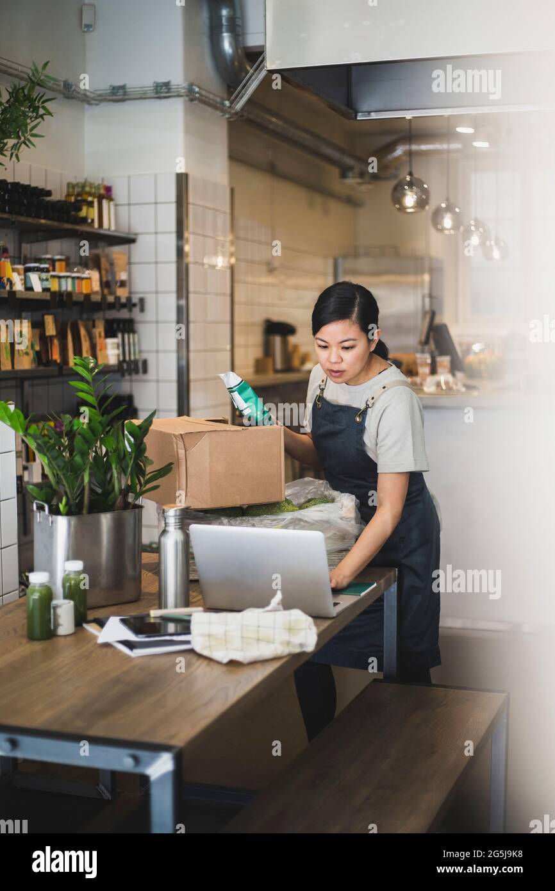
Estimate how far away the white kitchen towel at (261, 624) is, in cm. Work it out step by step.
Opposite edges: (190, 642), (313, 620)
Actual size ≈ 23.0 cm
Apparent size = √((313 - 190)² + (642 - 620)²) = 125 px
Focal length ≈ 920 px
Depth = focal length · actual size / apparent size = 920 · 23.0 / 125 = 169.3 cm
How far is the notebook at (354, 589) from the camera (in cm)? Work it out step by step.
Opposite edges: (333, 593), (376, 582)
Actual size ≈ 10.4 cm
Apparent size = √((376 - 333)² + (593 - 582)²) = 44 px
Depth = focal length · actual size / apparent size = 920 · 10.4 / 44 = 217.5 cm
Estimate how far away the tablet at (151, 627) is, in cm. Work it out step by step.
Opposite edges: (120, 622), (190, 622)
Actual size ≈ 14.0 cm
Apparent size = 190 - 120 = 70 px
Depth = focal length · actual size / apparent size = 920 · 14.0 / 70 = 184.0 cm
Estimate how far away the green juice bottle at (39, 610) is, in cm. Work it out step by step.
Opposite edges: (39, 571), (39, 641)
Actual size ≈ 13.8 cm
Apparent size = 641 - 571 = 70 px
Depth = focal length · actual size / apparent size = 920 · 13.8 / 70 = 181.4 cm
